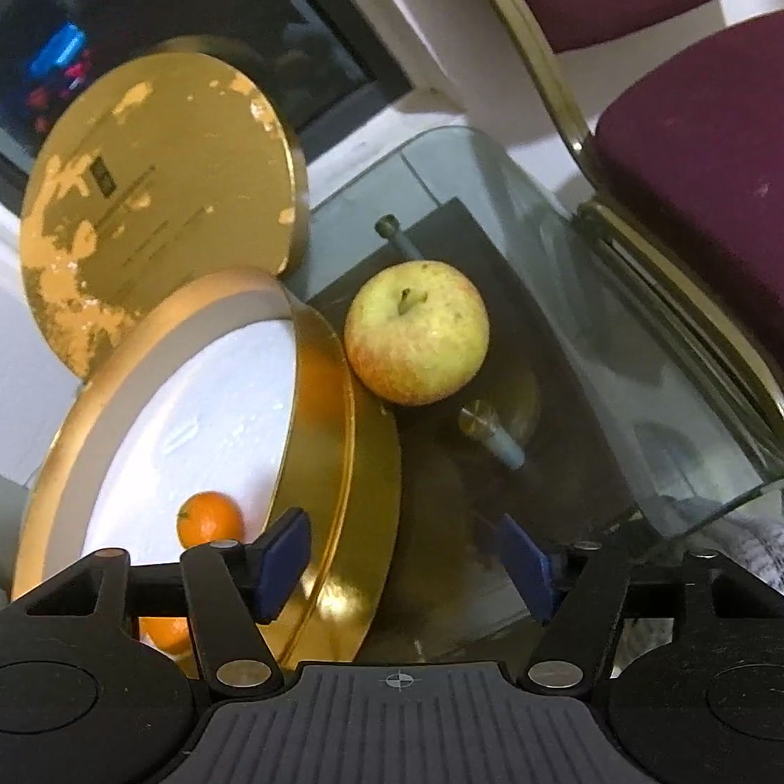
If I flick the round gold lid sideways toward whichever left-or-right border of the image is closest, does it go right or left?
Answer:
Left.
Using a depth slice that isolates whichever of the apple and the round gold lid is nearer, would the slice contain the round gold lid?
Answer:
No.
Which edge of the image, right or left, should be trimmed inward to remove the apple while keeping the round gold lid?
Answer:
Right.
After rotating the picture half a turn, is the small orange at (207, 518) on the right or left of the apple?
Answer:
Right.
